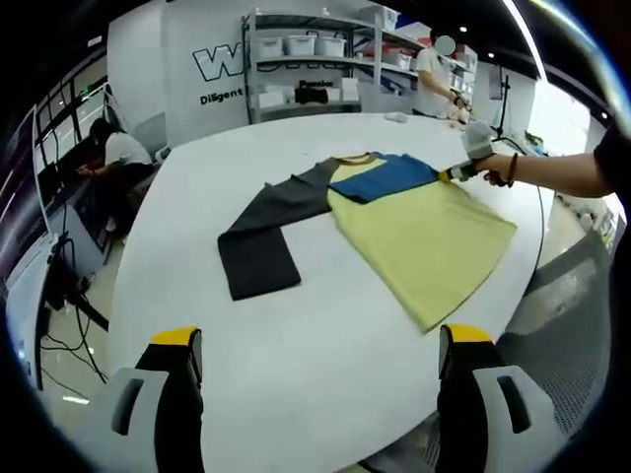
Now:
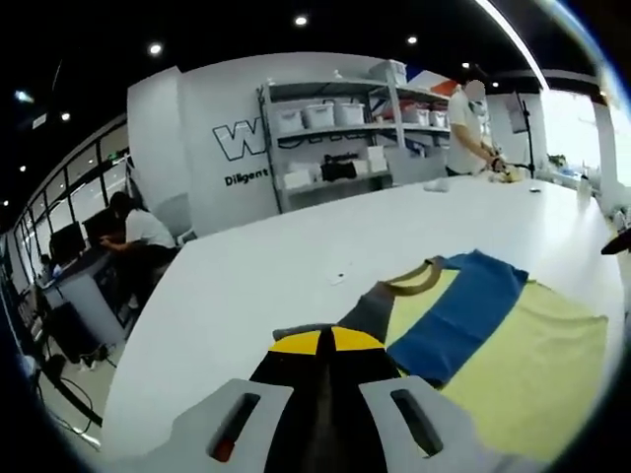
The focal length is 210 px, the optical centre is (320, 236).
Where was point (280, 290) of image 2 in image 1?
[262, 161]
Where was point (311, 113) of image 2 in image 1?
[292, 42]
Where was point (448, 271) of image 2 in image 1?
[380, 159]
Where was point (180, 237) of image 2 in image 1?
[158, 153]
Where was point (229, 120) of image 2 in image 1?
[210, 44]
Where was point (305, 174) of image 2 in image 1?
[278, 95]
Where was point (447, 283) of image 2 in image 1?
[377, 164]
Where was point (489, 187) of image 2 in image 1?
[446, 130]
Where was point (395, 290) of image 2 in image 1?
[341, 161]
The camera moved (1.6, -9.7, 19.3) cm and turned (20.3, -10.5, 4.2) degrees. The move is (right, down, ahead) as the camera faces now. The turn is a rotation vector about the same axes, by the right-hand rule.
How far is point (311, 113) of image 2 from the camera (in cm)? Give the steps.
In image 1: (292, 42)
Lens distortion: too large to triangulate
Estimated depth ~ 180.0 cm
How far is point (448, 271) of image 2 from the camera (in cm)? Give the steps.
In image 1: (380, 159)
Lens distortion: too large to triangulate
Estimated depth ~ 32.7 cm
